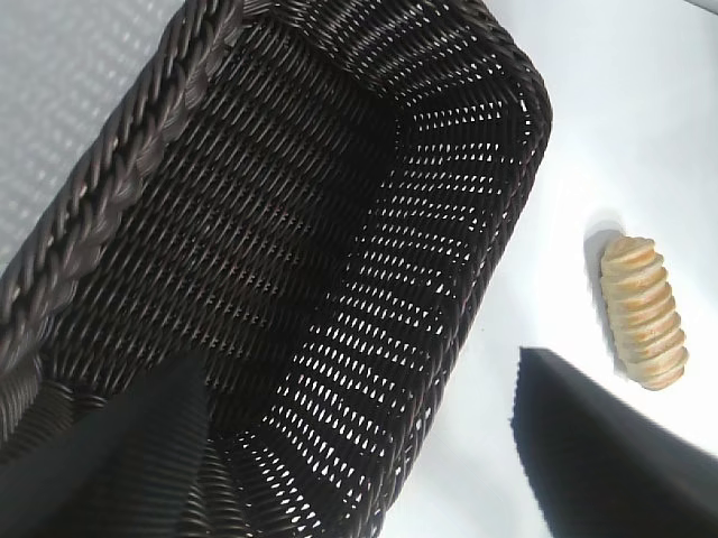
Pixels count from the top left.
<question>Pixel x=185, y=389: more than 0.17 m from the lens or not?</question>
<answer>nope</answer>
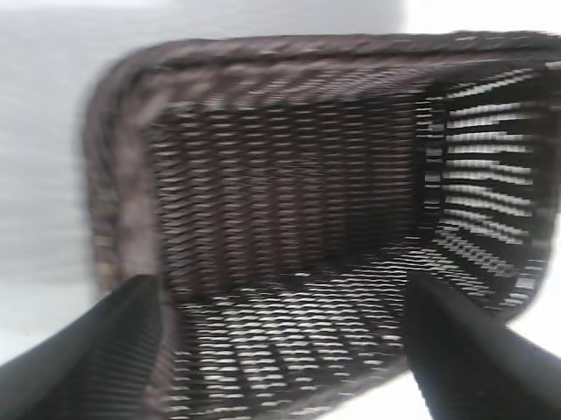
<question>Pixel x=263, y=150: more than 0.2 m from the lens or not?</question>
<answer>yep</answer>
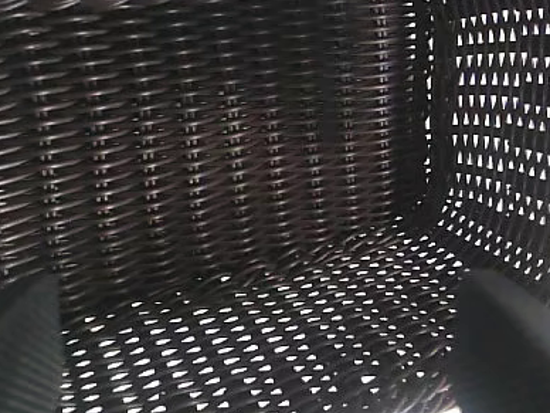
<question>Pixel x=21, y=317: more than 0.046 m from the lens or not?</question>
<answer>yep</answer>
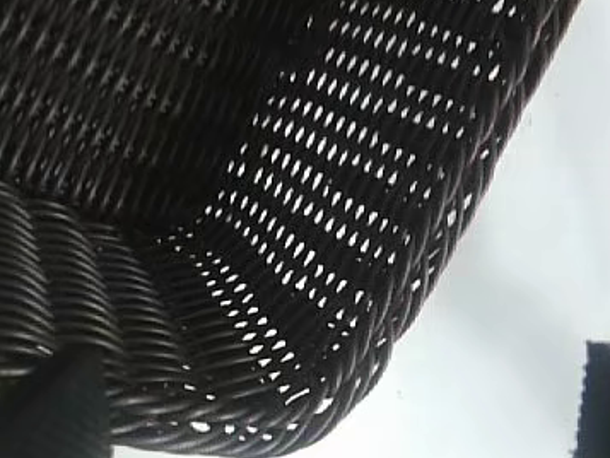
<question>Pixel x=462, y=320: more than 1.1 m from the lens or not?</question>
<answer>nope</answer>
